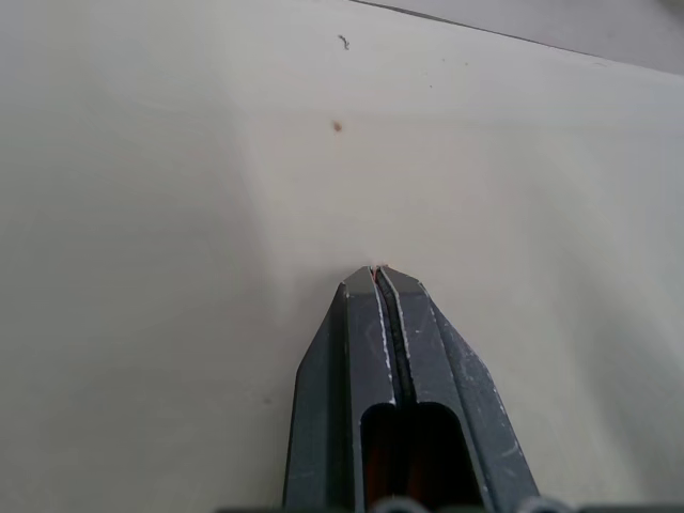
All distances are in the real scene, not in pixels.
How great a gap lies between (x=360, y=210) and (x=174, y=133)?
4.9 centimetres

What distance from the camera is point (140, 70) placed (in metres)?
0.10

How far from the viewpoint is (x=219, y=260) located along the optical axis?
0.304 ft

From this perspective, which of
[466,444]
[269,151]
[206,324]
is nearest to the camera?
[466,444]

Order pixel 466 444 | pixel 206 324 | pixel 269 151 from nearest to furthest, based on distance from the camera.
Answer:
1. pixel 466 444
2. pixel 206 324
3. pixel 269 151

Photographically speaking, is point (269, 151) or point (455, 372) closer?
point (455, 372)

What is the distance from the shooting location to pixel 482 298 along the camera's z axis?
0.11 meters

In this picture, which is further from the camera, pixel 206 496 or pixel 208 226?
pixel 208 226

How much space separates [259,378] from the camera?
3.28 inches

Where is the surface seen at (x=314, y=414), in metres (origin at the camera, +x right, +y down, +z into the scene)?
(-0.004, 0.023, 0.061)

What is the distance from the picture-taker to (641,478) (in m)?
0.10

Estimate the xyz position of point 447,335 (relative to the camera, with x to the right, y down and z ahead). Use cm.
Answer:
(1.7, 1.4, 7.2)

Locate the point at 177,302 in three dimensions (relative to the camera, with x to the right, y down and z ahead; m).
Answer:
(-0.034, 0.010, 0.086)

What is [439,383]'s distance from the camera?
63 millimetres

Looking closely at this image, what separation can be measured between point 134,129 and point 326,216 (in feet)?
0.16

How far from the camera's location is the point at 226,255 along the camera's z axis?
0.307 feet

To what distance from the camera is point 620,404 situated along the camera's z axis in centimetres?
11.4

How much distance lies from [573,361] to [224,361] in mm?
91

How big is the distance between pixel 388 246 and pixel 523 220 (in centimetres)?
4.9

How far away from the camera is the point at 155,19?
0.364 ft

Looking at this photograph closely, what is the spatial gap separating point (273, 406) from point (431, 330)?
0.111 feet

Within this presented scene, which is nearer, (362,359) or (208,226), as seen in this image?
(362,359)

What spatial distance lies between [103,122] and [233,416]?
7.1 centimetres
